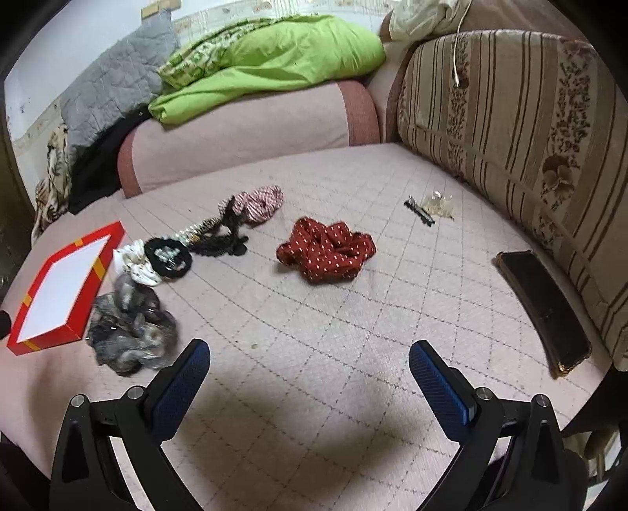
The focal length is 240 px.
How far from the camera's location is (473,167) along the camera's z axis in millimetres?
335

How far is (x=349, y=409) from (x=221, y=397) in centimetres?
9.6

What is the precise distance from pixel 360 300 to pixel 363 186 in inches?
9.54

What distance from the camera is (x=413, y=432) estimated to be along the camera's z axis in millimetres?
123

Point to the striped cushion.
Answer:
(510, 130)

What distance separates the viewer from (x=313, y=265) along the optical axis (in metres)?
0.217

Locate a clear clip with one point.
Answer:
[438,206]

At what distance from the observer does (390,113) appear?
0.550 m

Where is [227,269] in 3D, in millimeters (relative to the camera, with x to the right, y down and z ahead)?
(-96, -2, 269)

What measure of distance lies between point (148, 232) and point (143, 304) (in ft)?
0.780

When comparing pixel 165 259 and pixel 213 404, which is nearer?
pixel 213 404

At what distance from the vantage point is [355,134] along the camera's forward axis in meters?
0.576

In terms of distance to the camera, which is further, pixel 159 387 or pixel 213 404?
pixel 213 404

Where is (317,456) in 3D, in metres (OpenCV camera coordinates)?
(0.005, 0.120, 0.123)

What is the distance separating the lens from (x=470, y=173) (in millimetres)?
350

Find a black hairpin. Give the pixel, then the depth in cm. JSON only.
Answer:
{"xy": [419, 211], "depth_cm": 30.7}

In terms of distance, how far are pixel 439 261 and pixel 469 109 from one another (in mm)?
321

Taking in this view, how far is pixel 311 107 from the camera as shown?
52.8 cm

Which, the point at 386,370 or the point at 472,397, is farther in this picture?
the point at 386,370

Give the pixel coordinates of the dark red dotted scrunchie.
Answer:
(326, 252)

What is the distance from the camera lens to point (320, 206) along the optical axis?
34.2 centimetres
